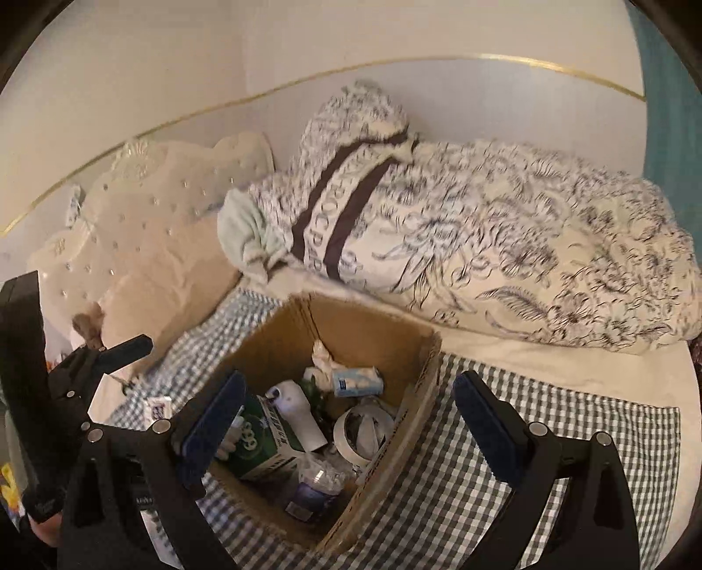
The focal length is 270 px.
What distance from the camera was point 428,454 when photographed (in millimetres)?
318

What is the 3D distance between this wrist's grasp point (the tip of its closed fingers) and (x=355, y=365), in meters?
0.330

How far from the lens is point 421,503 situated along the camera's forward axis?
26.6cm

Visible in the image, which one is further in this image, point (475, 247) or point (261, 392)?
point (475, 247)

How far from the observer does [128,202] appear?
88.4cm

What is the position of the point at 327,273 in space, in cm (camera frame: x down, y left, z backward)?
(-4.3, 4.7, -55.4)

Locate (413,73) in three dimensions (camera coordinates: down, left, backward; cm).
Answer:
(-90.3, -25.6, -80.6)

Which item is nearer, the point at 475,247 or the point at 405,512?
the point at 405,512

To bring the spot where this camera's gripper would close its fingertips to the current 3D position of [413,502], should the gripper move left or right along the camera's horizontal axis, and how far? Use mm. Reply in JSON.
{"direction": "right", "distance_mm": 81}

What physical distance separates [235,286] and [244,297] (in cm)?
7.4

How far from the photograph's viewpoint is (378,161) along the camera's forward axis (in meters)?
0.542

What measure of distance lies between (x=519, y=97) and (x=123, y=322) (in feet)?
4.688

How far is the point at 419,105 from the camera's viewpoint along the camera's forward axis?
2.931 ft

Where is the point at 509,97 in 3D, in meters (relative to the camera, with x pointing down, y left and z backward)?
(-0.728, -0.585, -0.673)

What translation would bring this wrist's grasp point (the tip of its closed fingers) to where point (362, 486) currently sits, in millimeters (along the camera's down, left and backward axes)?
(121, -8, -53)

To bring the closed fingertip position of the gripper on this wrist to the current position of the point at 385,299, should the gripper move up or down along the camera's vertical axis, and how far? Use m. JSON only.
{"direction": "up", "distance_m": 0.028}

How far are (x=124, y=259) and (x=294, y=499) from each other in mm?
1259

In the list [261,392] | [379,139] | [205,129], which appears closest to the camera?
[261,392]

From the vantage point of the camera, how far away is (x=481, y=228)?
1.401ft

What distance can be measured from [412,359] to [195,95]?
1.688m

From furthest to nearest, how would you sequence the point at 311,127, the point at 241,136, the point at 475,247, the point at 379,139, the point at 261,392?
the point at 241,136, the point at 311,127, the point at 379,139, the point at 475,247, the point at 261,392

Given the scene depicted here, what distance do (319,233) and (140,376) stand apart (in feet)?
1.779

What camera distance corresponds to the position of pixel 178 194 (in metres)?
1.084

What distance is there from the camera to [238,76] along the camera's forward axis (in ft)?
3.873

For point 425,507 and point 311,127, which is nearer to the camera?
point 425,507

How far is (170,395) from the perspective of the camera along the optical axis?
1.428 ft

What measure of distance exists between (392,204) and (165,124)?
1.363 m
